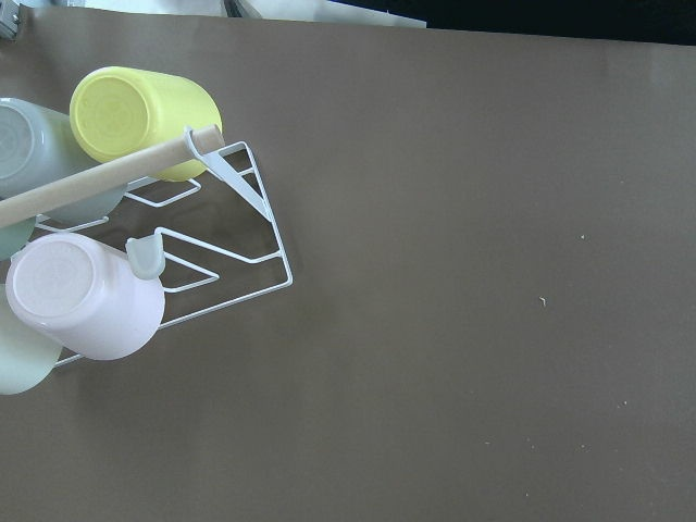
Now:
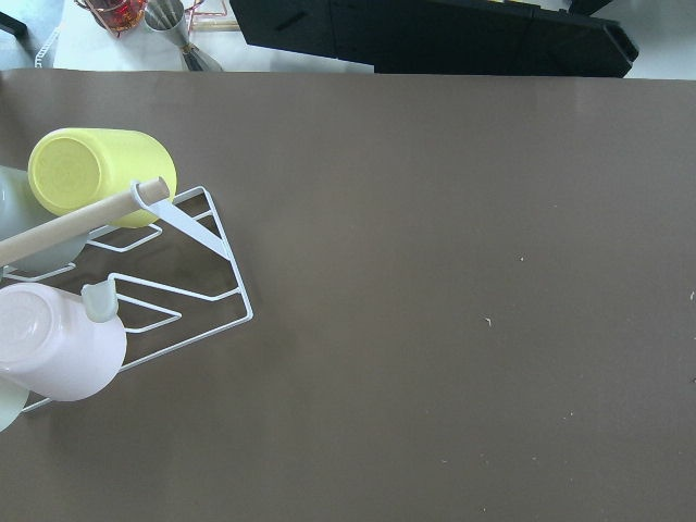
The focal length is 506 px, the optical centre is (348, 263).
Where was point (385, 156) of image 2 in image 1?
[440, 118]
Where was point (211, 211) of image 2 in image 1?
[253, 169]
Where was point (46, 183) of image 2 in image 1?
[89, 126]
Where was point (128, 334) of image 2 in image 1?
[166, 293]
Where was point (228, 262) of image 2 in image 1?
[269, 224]
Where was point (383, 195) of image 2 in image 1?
[436, 160]
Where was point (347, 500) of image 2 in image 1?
[384, 477]
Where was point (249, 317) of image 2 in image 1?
[289, 282]
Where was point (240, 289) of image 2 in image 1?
[281, 253]
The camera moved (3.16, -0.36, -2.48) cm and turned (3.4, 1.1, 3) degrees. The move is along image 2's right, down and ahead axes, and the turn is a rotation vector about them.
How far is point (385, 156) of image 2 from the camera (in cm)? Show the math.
Match in image 1: (440, 118)
Lens distortion: small
Corrected for the turn = (440, 118) rotated by (-3.4, -1.1, -3) degrees = (422, 146)
Parallax in x = 422 - 385 = 37 px
Pixels from centre = 422 - 348 = 74 px
Depth = (focal length * move right - pixels from centre * move ahead) / parallax = (506 * 3.16 - 74 * (-2.48)) / 37 = (1598.96 - (-183.52)) / 37 = 1782.48 / 37 = 48.2 cm
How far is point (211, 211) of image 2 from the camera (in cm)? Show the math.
Match in image 1: (253, 169)
Lens distortion: small
Corrected for the turn = (253, 169) rotated by (-3.4, -1.1, -3) degrees = (240, 205)
Parallax in x = 240 - 211 = 29 px
Pixels from centre = 240 - 348 = -108 px
Depth = (focal length * move right - pixels from centre * move ahead) / parallax = (506 * 3.16 - (-108) * (-2.48)) / 29 = (1598.96 - 267.84) / 29 = 1331.12 / 29 = 45.9 cm
